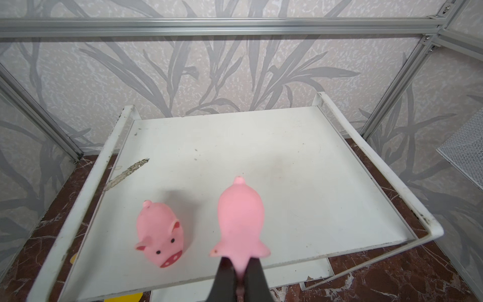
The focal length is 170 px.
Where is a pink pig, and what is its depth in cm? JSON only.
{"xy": [160, 230], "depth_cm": 12.8}
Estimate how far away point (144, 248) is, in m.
0.122
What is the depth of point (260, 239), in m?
0.149
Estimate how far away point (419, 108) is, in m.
0.553
